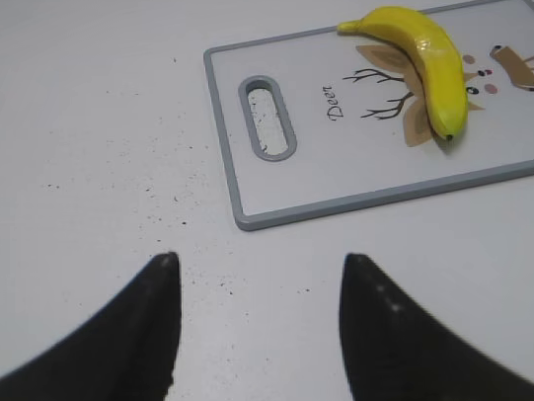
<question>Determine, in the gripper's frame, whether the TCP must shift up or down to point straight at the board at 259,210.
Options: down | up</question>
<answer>down</answer>
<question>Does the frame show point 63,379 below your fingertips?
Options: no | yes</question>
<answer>yes</answer>
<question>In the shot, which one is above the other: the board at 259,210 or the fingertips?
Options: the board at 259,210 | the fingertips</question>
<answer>the board at 259,210</answer>
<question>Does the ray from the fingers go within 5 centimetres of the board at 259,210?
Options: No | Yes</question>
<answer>No</answer>
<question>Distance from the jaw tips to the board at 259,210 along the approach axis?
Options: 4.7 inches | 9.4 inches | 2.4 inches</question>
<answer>9.4 inches</answer>
